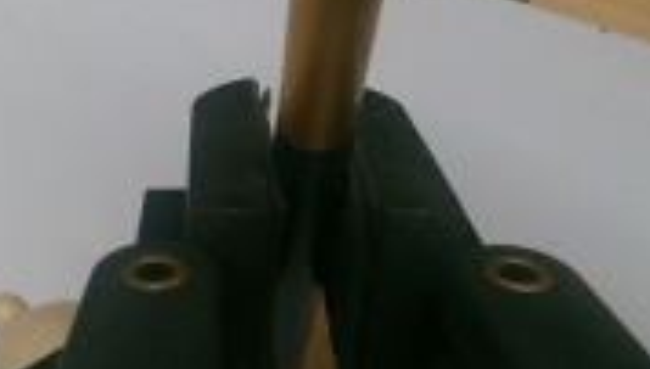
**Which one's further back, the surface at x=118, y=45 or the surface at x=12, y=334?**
As for the surface at x=118, y=45 and the surface at x=12, y=334, the farther away is the surface at x=118, y=45.

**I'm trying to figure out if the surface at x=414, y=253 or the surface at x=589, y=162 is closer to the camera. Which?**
Between the surface at x=414, y=253 and the surface at x=589, y=162, the one more in the foreground is the surface at x=414, y=253.

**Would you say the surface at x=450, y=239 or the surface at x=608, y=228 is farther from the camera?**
Comparing the surface at x=608, y=228 and the surface at x=450, y=239, the more distant object is the surface at x=608, y=228.

